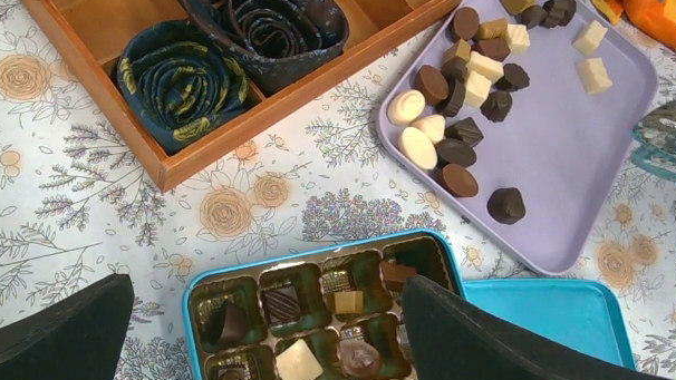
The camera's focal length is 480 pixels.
As seen in the frame, on which horizontal side of the lilac tray at 552,153 are the fingertips?
Answer: Left.
Which side of the blue lid at 566,309 are the gripper jaws on in the image, right or left?
Answer: Left.
which way does the lilac tray at 552,153 move in the image to get to the blue lid at 566,309, up or down?
Answer: Down.
